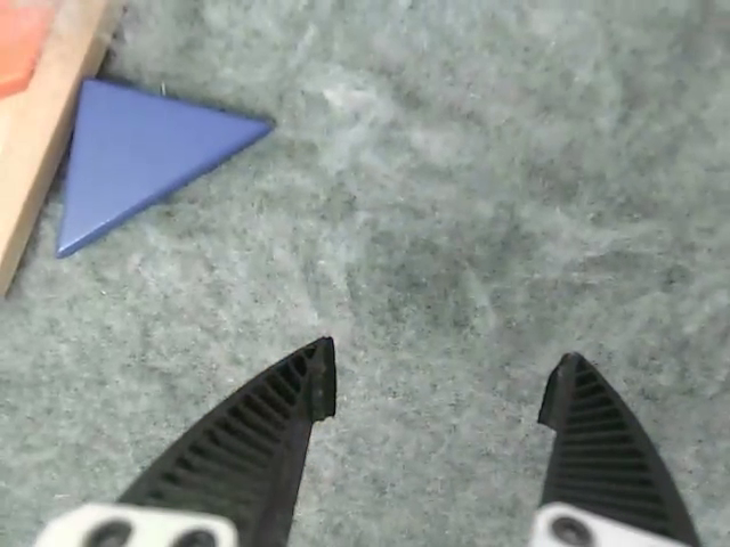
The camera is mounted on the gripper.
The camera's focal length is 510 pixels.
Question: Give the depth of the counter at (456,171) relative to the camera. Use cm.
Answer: 14.6 cm

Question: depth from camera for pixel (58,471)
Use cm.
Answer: 16.0 cm

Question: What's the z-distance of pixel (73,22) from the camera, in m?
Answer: 0.125 m

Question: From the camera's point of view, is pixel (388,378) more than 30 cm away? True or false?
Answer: false

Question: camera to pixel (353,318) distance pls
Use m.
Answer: 0.154 m

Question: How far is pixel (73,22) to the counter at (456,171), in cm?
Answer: 10.4 cm

